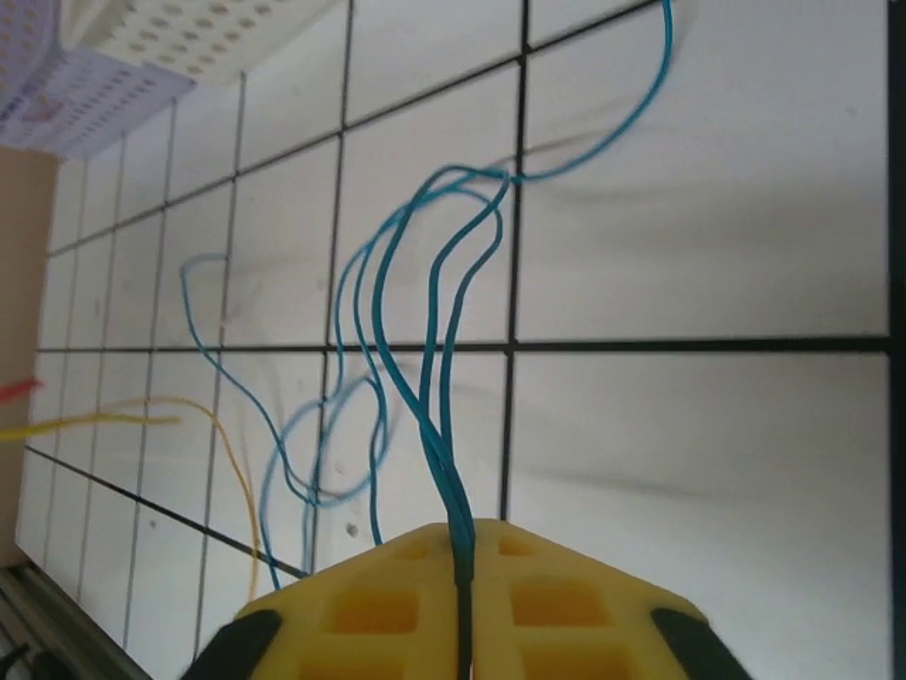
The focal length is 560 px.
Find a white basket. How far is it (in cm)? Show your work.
Location: (208, 41)
Edges: (62, 41), (285, 41)
Span in pixels = 285 - 62 = 223 px
Physical span ~ 10.9 cm
Depth = focal length * physical span / span in pixels = 560 * 10.9 / 223 = 27.4 cm
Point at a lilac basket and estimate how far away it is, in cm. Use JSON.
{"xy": [82, 98], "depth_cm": 38.5}
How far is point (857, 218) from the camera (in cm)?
12.3
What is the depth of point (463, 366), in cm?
19.5
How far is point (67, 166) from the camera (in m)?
0.570
